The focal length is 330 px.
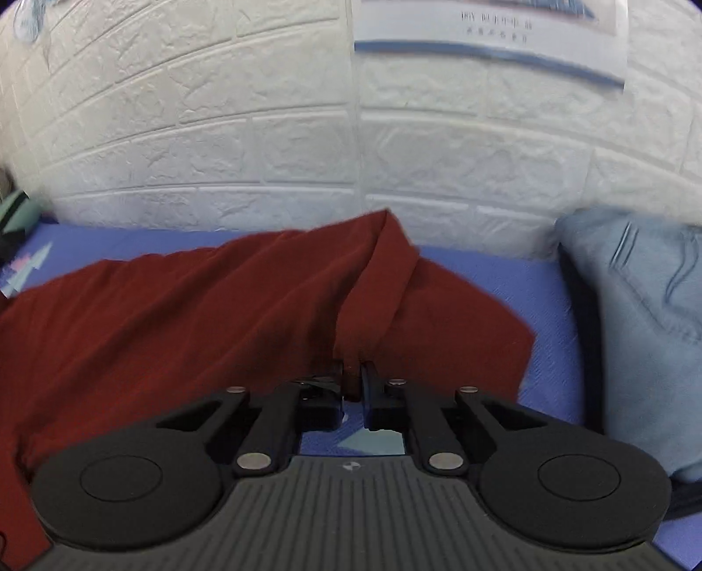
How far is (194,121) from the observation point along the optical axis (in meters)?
0.260

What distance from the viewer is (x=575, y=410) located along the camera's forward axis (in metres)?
0.135

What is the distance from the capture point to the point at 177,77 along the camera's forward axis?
0.757 ft

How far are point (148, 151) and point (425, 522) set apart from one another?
40.4 cm

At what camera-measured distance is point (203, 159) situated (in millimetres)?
286

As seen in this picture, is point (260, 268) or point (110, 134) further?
point (110, 134)

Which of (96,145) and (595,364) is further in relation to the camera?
(96,145)

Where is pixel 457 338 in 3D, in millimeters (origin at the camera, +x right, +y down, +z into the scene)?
(48, 22, 151)

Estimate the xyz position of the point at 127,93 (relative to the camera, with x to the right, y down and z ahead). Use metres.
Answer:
(-0.257, -0.222, 0.248)

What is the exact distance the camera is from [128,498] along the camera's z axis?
0.038 metres

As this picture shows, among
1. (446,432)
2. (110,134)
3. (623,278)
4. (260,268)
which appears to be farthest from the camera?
(110,134)

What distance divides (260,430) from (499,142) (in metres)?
0.238

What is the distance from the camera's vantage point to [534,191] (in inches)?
8.73

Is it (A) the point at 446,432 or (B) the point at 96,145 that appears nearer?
(A) the point at 446,432

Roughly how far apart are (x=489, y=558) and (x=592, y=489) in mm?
26

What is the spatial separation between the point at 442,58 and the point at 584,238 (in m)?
0.156

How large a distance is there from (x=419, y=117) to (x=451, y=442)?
8.84 inches

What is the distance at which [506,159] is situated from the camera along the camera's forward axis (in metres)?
0.215

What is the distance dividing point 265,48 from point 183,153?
5.77 inches

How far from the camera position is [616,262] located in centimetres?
13.7

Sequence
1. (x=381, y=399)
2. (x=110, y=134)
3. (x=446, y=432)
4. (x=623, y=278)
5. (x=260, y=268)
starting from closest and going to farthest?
1. (x=446, y=432)
2. (x=381, y=399)
3. (x=623, y=278)
4. (x=260, y=268)
5. (x=110, y=134)

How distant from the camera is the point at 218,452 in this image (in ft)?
0.206

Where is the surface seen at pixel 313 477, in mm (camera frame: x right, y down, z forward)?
(-8, 33, 52)
